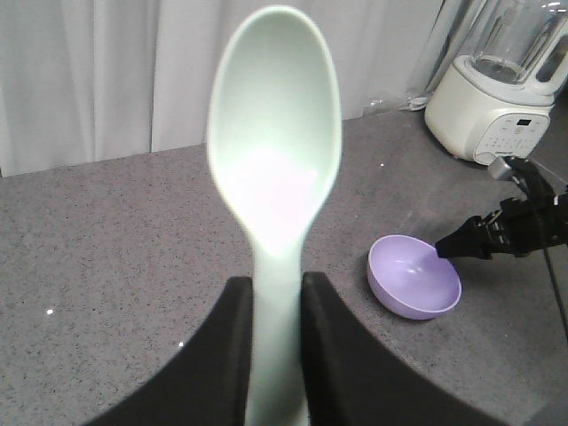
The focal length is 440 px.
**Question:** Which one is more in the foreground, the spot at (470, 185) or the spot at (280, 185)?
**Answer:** the spot at (280, 185)

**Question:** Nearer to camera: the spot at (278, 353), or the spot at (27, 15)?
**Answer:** the spot at (278, 353)

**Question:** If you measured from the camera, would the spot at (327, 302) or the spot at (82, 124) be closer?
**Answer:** the spot at (327, 302)

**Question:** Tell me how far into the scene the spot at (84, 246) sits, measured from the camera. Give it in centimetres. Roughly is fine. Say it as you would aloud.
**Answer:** sixty-two centimetres

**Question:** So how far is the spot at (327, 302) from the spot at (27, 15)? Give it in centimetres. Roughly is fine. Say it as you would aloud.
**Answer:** sixty-one centimetres

